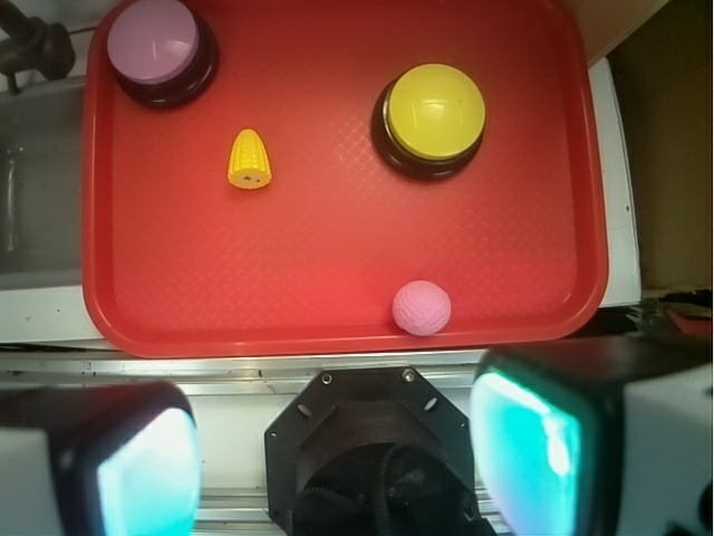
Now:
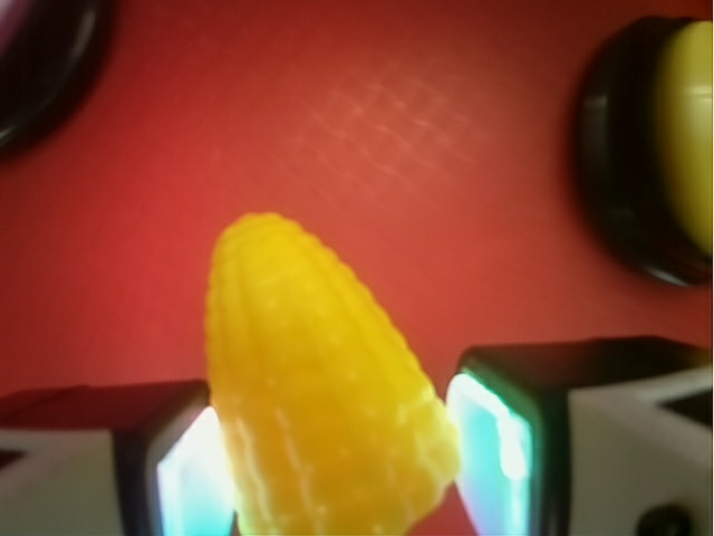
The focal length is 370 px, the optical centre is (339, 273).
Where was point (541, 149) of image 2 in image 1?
[372, 129]
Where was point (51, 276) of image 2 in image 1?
[188, 147]
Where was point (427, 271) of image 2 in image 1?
[322, 166]
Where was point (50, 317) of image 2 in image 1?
[183, 161]
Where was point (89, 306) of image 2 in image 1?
[199, 159]
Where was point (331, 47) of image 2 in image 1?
[300, 85]
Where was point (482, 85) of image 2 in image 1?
[351, 104]
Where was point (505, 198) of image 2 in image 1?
[355, 144]
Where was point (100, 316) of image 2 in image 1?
[202, 163]
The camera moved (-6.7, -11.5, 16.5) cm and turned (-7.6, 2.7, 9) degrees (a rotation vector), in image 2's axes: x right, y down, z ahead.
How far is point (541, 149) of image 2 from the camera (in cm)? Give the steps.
Match in image 1: (372, 129)
Lens distortion: too large to triangulate
Estimated depth ≈ 10.5 cm
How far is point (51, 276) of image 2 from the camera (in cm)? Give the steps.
Match in image 1: (188, 147)
Lens distortion: too large to triangulate
Estimated depth ≈ 9.9 cm
